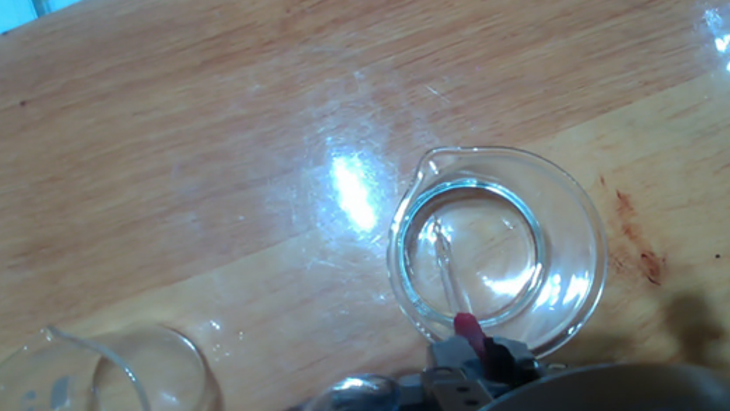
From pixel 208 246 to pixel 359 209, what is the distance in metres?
0.083

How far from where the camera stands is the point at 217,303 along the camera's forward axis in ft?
1.103

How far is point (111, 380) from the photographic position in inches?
13.17

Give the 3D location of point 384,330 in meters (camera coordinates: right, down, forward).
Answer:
(0.010, 0.065, 0.331)

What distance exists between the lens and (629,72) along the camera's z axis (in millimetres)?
338

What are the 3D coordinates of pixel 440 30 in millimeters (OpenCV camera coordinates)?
(41, -95, 344)

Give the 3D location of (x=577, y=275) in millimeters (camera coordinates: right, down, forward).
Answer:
(110, 36, 327)

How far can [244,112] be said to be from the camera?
1.131 feet

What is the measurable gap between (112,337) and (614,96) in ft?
0.966

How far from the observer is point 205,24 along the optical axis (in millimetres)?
350

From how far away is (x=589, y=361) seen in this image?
0.326m

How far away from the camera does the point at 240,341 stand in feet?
1.095

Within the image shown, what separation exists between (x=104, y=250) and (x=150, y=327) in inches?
1.91

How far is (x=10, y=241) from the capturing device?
343 mm

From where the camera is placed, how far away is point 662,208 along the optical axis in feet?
1.086

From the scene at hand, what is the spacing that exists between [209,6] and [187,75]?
4.0cm

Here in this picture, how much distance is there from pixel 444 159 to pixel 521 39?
0.252 ft

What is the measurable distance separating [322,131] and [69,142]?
0.138 meters
